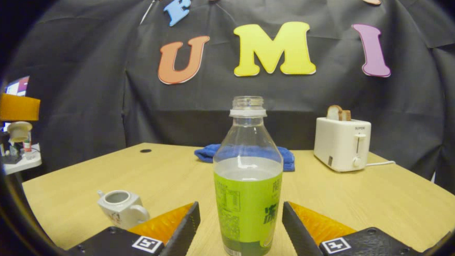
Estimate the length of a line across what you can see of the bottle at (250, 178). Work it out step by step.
Physical size ≈ 5.6 cm
Opposite edges: (215, 181), (281, 177)
Size in pixels = √((281 - 215)² + (181 - 177)²) = 66 px
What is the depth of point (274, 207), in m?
0.135
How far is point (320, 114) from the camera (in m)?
0.609
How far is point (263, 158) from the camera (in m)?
0.132
